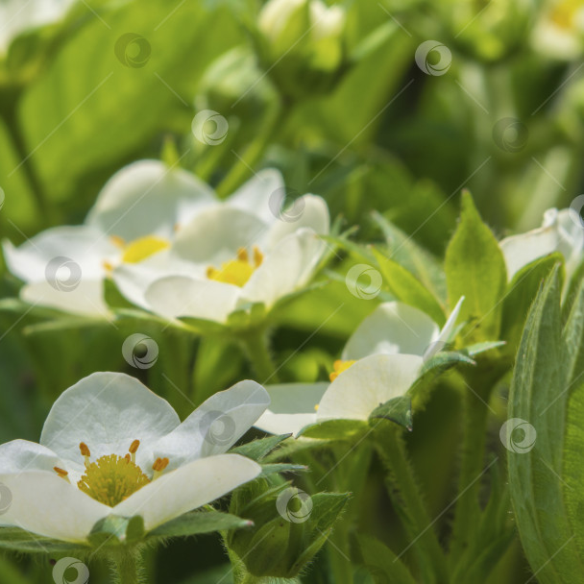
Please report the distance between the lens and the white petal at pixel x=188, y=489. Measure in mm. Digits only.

111

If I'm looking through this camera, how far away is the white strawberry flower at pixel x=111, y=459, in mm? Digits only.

124

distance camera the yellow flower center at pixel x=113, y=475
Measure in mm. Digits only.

123

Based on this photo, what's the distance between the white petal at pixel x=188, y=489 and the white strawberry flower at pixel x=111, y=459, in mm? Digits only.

15

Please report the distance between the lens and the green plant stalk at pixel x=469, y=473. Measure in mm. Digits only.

135

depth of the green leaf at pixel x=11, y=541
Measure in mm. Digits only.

114

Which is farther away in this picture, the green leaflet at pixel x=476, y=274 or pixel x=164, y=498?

green leaflet at pixel x=476, y=274

